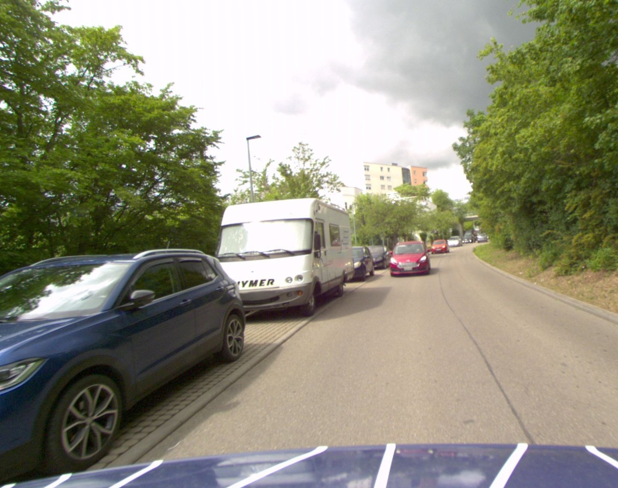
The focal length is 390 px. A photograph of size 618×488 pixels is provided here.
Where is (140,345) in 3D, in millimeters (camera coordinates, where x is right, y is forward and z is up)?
(-1430, 3872, -911)

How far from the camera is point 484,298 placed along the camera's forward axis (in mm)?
10082

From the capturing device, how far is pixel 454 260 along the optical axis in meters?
26.7

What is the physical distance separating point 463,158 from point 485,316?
433 inches

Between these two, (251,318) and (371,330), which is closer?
(371,330)

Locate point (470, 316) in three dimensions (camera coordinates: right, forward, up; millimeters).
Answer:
(3574, 8007, -1594)

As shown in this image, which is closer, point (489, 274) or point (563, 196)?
point (563, 196)

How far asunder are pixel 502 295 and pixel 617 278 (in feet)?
10.9

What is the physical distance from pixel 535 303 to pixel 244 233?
7.18 m

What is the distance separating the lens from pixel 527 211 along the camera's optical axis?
48.3ft

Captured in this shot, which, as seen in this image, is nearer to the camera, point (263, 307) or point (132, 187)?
point (263, 307)

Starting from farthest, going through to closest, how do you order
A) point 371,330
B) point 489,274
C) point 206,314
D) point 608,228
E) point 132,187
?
point 489,274
point 132,187
point 608,228
point 371,330
point 206,314

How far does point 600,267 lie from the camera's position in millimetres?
8373

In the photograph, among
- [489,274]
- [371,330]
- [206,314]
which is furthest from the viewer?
[489,274]

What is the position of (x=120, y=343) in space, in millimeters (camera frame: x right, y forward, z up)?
(-1504, 3661, -836)

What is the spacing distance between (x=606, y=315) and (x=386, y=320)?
14.3 feet

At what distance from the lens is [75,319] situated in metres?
4.94

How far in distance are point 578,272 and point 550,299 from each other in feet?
4.70

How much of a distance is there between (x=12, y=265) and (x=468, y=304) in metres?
9.85

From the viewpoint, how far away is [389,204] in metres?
33.0

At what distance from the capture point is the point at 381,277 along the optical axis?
19053 mm

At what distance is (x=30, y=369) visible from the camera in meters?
2.97

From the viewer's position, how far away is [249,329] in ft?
28.7
